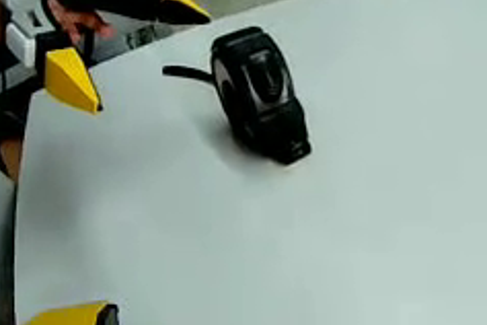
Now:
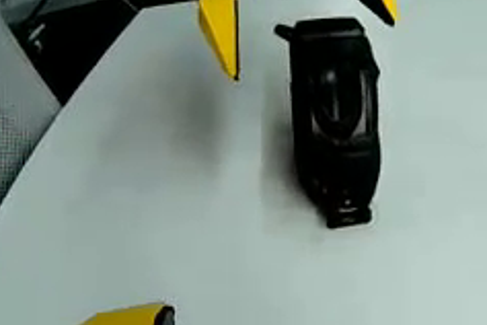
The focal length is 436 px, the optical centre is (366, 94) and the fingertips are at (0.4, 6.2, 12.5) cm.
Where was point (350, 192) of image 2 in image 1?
[291, 136]
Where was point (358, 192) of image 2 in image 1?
[296, 134]
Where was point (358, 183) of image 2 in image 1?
[294, 128]
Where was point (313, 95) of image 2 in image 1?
[251, 76]
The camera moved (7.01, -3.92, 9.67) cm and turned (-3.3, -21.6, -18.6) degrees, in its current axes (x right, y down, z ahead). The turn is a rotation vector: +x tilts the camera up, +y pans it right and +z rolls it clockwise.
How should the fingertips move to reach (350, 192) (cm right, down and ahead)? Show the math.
Same point in image 1: (291, 136)
Lens distortion: small
Without the rotation = (291, 136) rotated by (3.3, 21.6, 18.6) degrees = (449, 112)
Parallax in x = 449 − 350 = 99 px
Pixels from centre = 449 − 366 = 83 px
Depth = (focal length × move right − pixels from centre × move ahead) ÷ parallax = (436 × 7.01 − 83 × 9.67) ÷ 99 = (3056.36 − 802.61) ÷ 99 = 2253.75 ÷ 99 = 22.8 cm
Right of the camera = (x − centre x) × depth ÷ focal length = (350 − 366) × 22.8 ÷ 436 = -0.8 cm
Down from the camera = (y − centre y) × depth ÷ focal length = (192 − 94) × 22.8 ÷ 436 = 5.1 cm
Offset = (right, down, depth) − fingertips = (-0.8, 5.1, 22.8) − (0.4, 6.2, 12.5) = (-1.2, -1.1, 10.3) cm
Between the fingers? no
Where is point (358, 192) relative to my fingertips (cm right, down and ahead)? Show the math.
Same point in image 1: (296, 134)
Lens distortion: small
Without the rotation = (296, 134) rotated by (3.3, 21.6, 18.6) degrees = (454, 111)
Parallax in x = 454 − 358 = 96 px
Pixels from centre = 454 − 366 = 88 px
Depth = (focal length × move right − pixels from centre × move ahead) ÷ parallax = (436 × 7.01 − 88 × 9.67) ÷ 96 = (3056.36 − 850.96) ÷ 96 = 2205.4 ÷ 96 = 23.0 cm
Right of the camera = (x − centre x) × depth ÷ focal length = (358 − 366) × 23.0 ÷ 436 = -0.4 cm
Down from the camera = (y − centre y) × depth ÷ focal length = (192 − 94) × 23.0 ÷ 436 = 5.2 cm
Offset = (right, down, depth) − fingertips = (-0.4, 5.2, 23.0) − (0.4, 6.2, 12.5) = (-0.8, -1.0, 10.5) cm
Between the fingers? no
